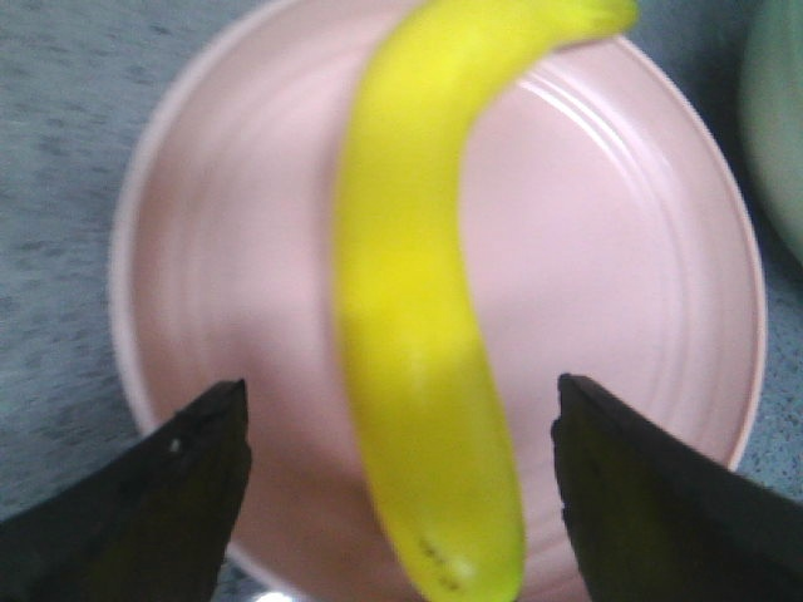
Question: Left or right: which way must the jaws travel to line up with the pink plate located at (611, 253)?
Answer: Right.

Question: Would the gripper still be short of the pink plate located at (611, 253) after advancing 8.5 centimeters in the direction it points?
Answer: Yes.

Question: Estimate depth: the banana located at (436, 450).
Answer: 14 centimeters.

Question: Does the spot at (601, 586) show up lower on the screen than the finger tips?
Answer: Yes.

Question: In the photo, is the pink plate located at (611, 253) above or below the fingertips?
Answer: Above.

